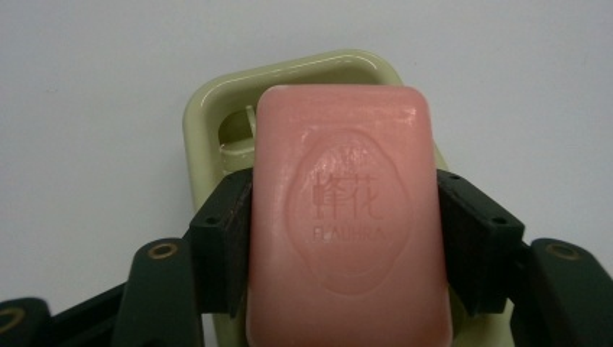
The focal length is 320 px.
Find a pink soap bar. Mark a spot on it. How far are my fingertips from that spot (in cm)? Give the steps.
Where the fingertips would meet: pixel (333, 194), depth ≈ 11.4 cm
Pink soap bar: pixel (347, 278), depth ≈ 7.0 cm
Forward = object depth - fingertip depth = 7.0 - 11.4 = -4.4 cm
Right of the fingertips ≈ 0.0 cm
Down from the fingertips ≈ 1.6 cm
Distance = sqrt(forward^2 + right^2 + down^2) = sqrt((-4.4)^2 + 0.0^2 + 1.6^2) = 4.7 cm
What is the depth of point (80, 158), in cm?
14.4
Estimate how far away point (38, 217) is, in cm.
13.3
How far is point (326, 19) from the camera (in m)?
0.178
